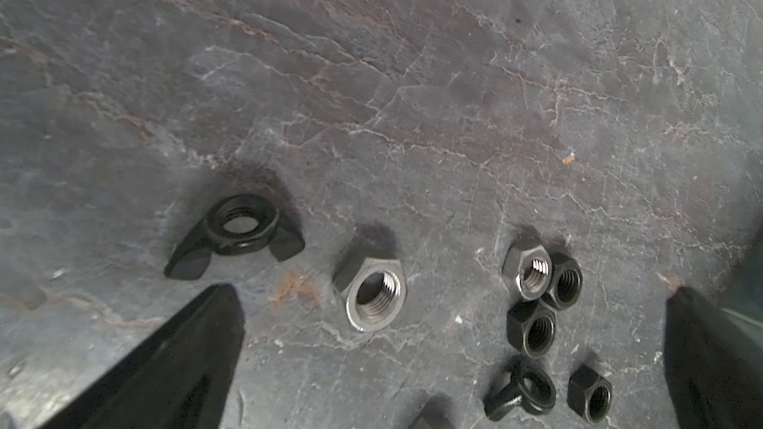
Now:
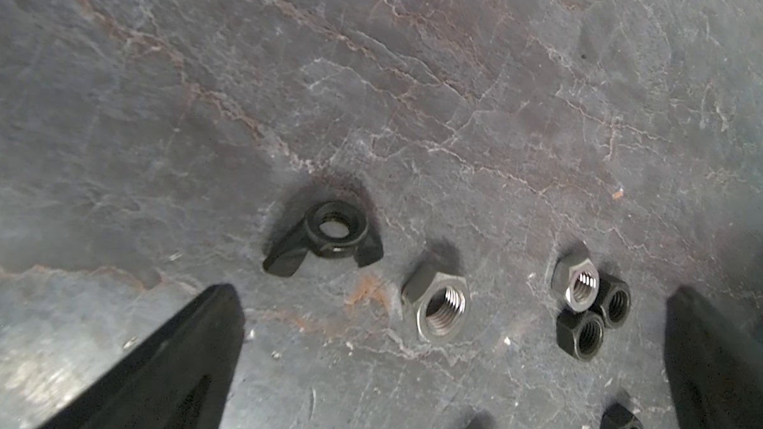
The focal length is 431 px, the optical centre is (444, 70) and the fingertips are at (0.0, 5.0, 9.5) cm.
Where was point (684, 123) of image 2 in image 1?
[636, 80]
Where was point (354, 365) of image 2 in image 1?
[286, 362]
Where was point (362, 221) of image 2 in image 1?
[271, 213]
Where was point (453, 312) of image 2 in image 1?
[389, 297]
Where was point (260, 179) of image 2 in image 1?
[154, 180]
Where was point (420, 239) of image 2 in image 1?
[349, 225]
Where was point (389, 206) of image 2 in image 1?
[309, 195]
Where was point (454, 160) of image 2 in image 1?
[380, 140]
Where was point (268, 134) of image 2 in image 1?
[158, 132]
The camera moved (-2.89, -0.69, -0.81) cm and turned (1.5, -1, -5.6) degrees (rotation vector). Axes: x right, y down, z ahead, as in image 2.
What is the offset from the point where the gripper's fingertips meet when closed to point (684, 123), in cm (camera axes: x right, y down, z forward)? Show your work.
Match in image 1: (636, 80)
Lens distortion: small
Corrected for the turn = (636, 80) rotated by (-1.5, 1, 5.6) degrees = (643, 111)
Disparity in x = 643 - 684 = -41 px
Pixels from centre = 643 - 444 = 199 px
Depth = (focal length × move right - pixels from centre × move ahead) / disparity = (431 × (-2.89) - 199 × (-0.81)) / (-41) = (-1245.59 - (-161.19)) / (-41) = -1084.4 / (-41) = 26.4 cm
Right of the camera ≈ 14.7 cm
Down from the camera ≈ 3.1 cm
Offset = (right, down, depth) - fingertips = (14.7, 3.1, 26.4) - (0.0, 5.0, 9.5) = (14.7, -1.9, 16.9) cm
Between the fingers? no
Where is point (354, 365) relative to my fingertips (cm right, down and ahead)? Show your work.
Match in image 1: (286, 362)
Lens distortion: small
Corrected for the turn = (286, 362) rotated by (-1.5, 1, 5.6) degrees = (263, 360)
Disparity in x = 263 - 354 = -91 px
Pixels from centre = 263 - 444 = -181 px
Depth = (focal length × move right - pixels from centre × move ahead) / disparity = (431 × (-2.89) - (-181) × (-0.81)) / (-91) = (-1245.59 - 146.61) / (-91) = -1392.2 / (-91) = 15.3 cm
Right of the camera ≈ -3.2 cm
Down from the camera ≈ 9.8 cm
Offset = (right, down, depth) - fingertips = (-3.2, 9.8, 15.3) - (0.0, 5.0, 9.5) = (-3.2, 4.8, 5.8) cm
Between the fingers? no
